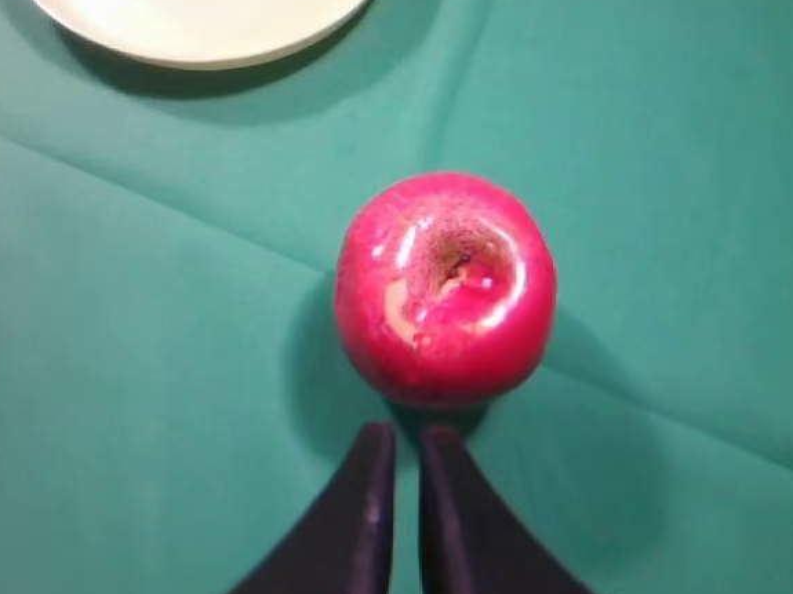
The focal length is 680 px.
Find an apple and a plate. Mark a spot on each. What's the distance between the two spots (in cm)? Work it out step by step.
Apple: pixel (446, 287), depth ≈ 21.0 cm
Plate: pixel (166, 14), depth ≈ 30.3 cm
Offset across the image ≈ 16.8 cm
Depth offset = 30.3 - 21.0 = 9.3 cm
Straight-line distance = √(offset across the image² + depth offset²) = √(16.8² + 9.3²) = 19.2 cm
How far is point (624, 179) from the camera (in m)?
0.291
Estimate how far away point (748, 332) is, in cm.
27.4
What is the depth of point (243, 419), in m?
0.258
